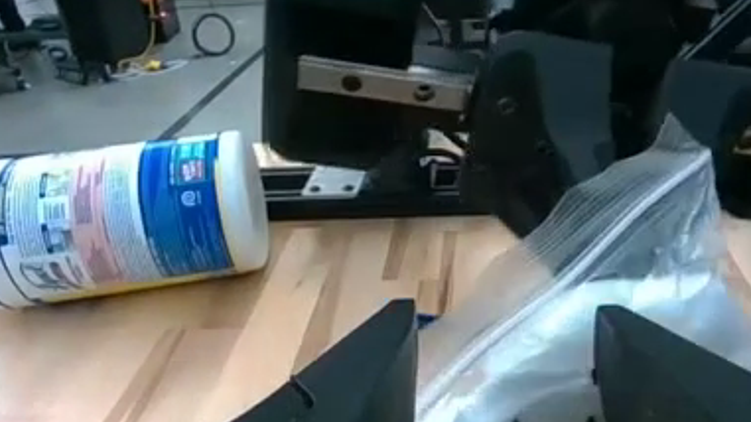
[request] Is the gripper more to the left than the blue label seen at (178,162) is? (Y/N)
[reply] N
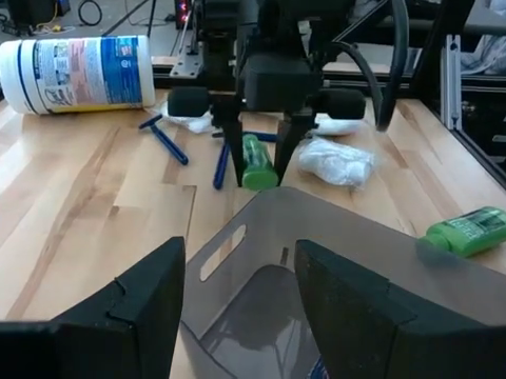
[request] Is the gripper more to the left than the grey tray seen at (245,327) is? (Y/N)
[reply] Y
